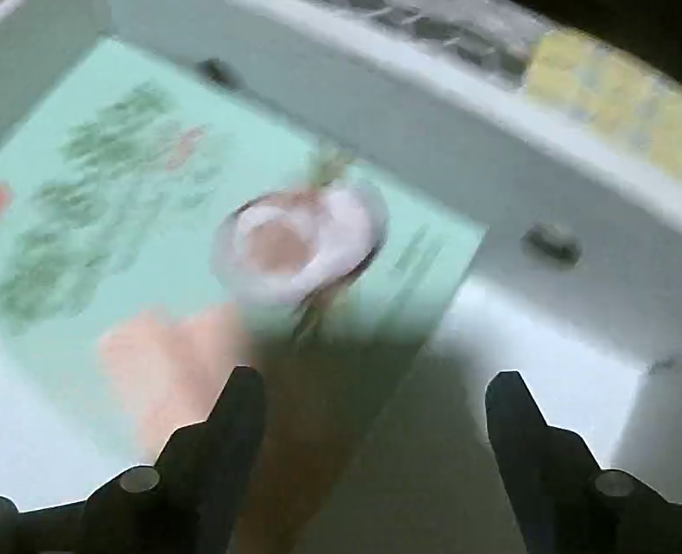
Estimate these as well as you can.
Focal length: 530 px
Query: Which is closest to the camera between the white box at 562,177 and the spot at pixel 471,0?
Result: The white box at 562,177 is in front.
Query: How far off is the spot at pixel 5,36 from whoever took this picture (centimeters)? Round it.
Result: Approximately 17 cm.
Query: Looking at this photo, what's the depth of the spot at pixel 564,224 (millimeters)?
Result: About 161 mm.
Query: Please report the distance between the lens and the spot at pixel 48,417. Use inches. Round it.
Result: The spot at pixel 48,417 sits about 8 in away.
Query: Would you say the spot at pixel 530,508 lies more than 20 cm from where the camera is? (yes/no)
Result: No
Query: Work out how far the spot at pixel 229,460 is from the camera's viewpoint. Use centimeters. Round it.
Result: Depth: 9 cm.
